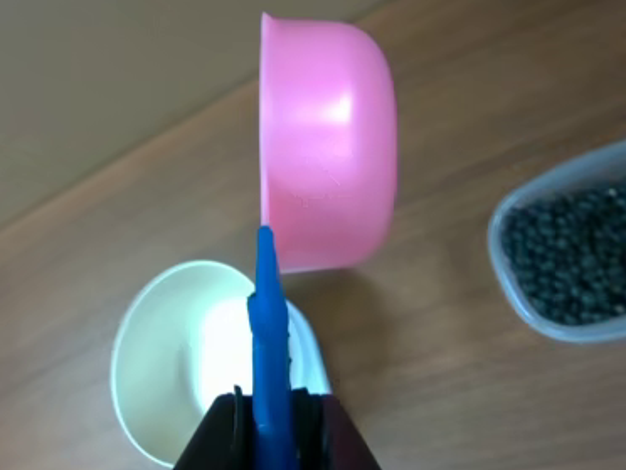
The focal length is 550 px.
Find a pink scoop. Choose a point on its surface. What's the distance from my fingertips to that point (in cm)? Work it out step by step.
Where the fingertips would meet: at (279, 422), depth ≈ 9.5 cm
Pink scoop: at (328, 120), depth ≈ 13.1 cm
Ahead = object depth - fingertip depth = 13.1 - 9.5 = 3.6 cm
Right of the fingertips ≈ 1.2 cm
Down from the fingertips ≈ -5.9 cm
Distance = √(ahead² + right² + down²) = √(3.6² + 1.2² + (-5.9)²) = 7.0 cm
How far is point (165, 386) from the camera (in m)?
0.509
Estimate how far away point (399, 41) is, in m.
0.574
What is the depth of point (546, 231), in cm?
38.2
